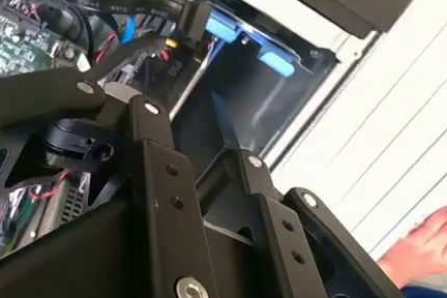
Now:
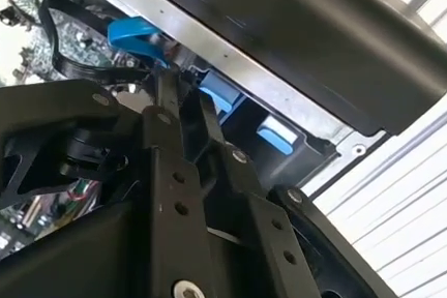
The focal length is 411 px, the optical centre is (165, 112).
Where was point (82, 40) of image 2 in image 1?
[13, 35]
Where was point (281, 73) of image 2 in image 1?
out of view
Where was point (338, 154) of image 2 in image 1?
[338, 61]
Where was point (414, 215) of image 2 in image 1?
[342, 162]
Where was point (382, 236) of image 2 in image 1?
[319, 188]
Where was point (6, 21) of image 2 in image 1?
out of view
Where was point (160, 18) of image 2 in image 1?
out of view
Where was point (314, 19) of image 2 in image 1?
out of view
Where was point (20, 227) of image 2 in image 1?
out of view
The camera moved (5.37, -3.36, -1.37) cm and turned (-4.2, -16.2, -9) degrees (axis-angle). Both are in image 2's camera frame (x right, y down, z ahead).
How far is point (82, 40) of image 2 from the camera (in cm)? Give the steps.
Match in image 1: (13, 35)
Lens distortion: small
Without the rotation = (13, 35) rotated by (4.2, 16.2, 9) degrees = (149, -5)
Shift in x = 149 - 82 = 67 px
Pixels from centre = 149 - 165 = -16 px
Depth = (focal length * move right - pixels from centre * move ahead) / shift = (411 * 5.37 - (-16) * (-1.37)) / 67 = (2207.07 - 21.92) / 67 = 2185.15 / 67 = 32.6 cm
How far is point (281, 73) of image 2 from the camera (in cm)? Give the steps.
Match in image 1: out of view, so can't triangulate
Depth ~ 14.6 cm
